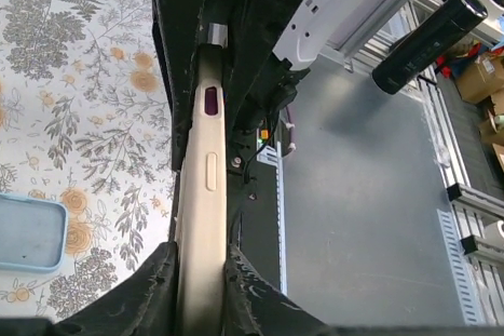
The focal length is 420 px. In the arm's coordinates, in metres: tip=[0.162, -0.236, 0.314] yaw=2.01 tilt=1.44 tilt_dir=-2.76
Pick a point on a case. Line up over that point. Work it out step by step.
Case: pixel (206, 186)
Where the gripper would land: (197, 254)
Gap right in the image ≈ -0.005 m, ignoring height (the point only appears right of the landing spot because of the viewpoint)
Gap up in the image ≈ 0.016 m
Image right, in the arm's axes = (cos(yaw), sin(yaw)) = (cos(2.01), sin(2.01)) = (-0.425, 0.905)
Image up, in the arm's axes = (-sin(yaw), cos(yaw)) = (-0.905, -0.425)
Move = gap right × image right + gap up × image up = -0.005 × (-0.425, 0.905) + 0.016 × (-0.905, -0.425) = (-0.012, -0.011) m
Target = tip + move = (0.162, -0.236) + (-0.012, -0.011) = (0.150, -0.247) m
Length of the move = √((-0.012)² + (-0.011)²) = 0.016 m
Lined up to begin with (within 0.02 m)? 0.016 < 0.02, so yes
